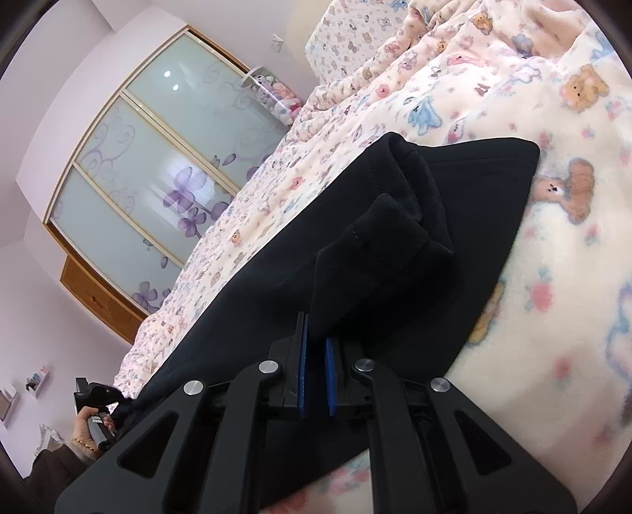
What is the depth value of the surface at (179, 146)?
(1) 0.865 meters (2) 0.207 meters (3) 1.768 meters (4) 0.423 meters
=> 3
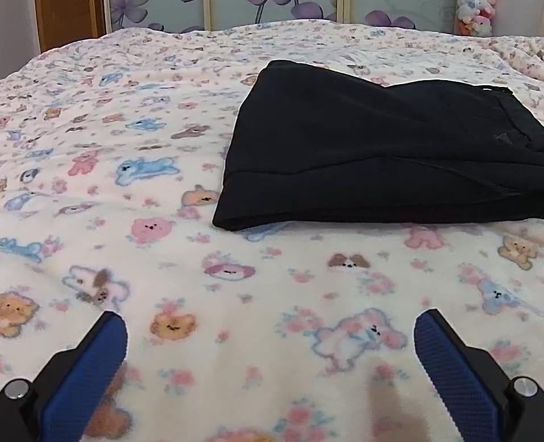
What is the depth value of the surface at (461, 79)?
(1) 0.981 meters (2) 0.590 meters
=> 2
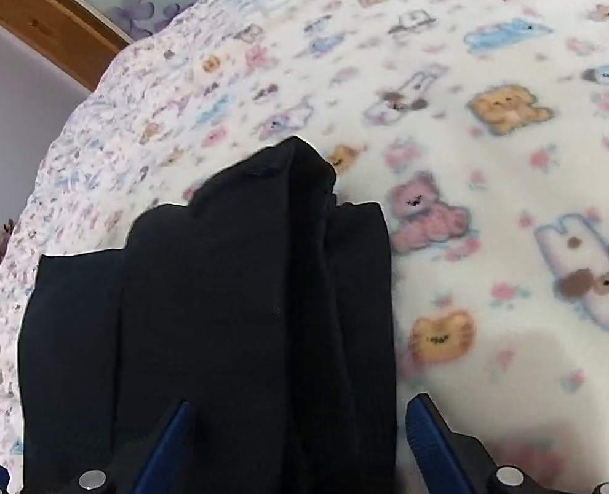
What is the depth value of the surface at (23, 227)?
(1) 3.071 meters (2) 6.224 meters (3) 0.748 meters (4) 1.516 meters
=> 3
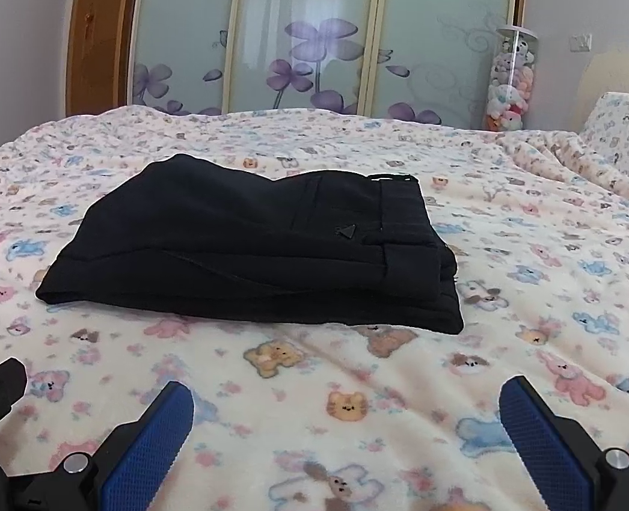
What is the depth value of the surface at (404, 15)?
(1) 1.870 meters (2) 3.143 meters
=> 1
